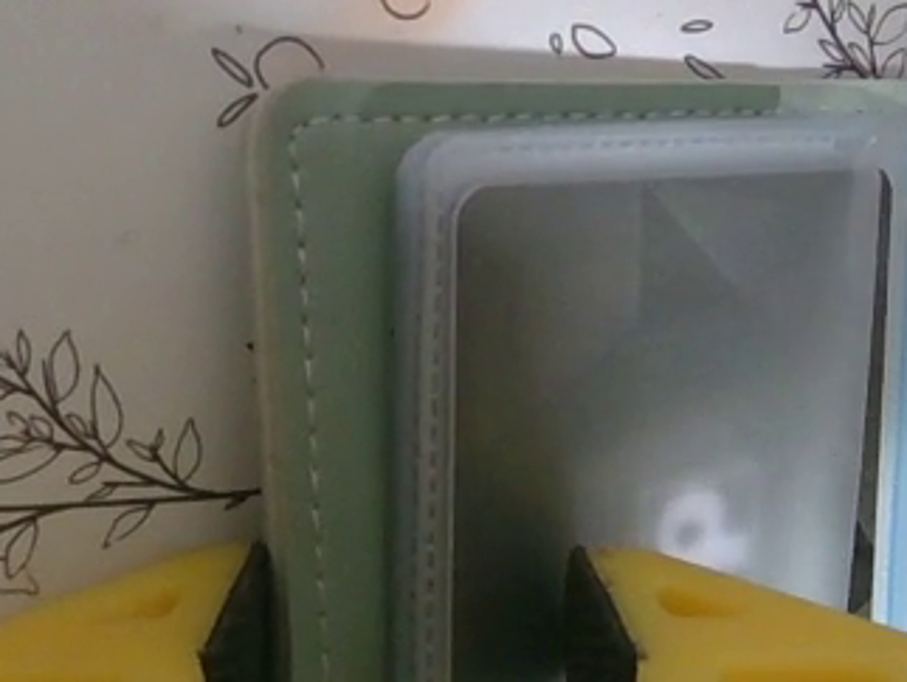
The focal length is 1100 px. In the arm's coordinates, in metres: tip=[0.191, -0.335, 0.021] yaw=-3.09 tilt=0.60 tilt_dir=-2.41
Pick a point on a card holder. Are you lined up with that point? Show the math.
Card holder: pixel (339, 449)
Going straight down, the gripper lands at: (422, 595)
Offset right in the picture ~ -0.007 m
Offset up in the picture ~ 0.014 m
Picture right, in the arm's axes = (cos(yaw), sin(yaw)) = (cos(-3.09), sin(-3.09)) = (-0.999, -0.052)
Picture up, in the arm's axes = (-sin(yaw), cos(yaw)) = (0.052, -0.999)
Move = offset right * picture right + offset up * picture up = -0.007 * (-0.999, -0.052) + 0.014 * (0.052, -0.999) = (0.008, -0.014) m
Goal = tip + move = (0.191, -0.335) + (0.008, -0.014) = (0.199, -0.349) m
Distance to move = sqrt(0.008**2 + (-0.014)**2) = 0.016 m
Lined up (within 0.02 m)? 0.016 < 0.02, so yes
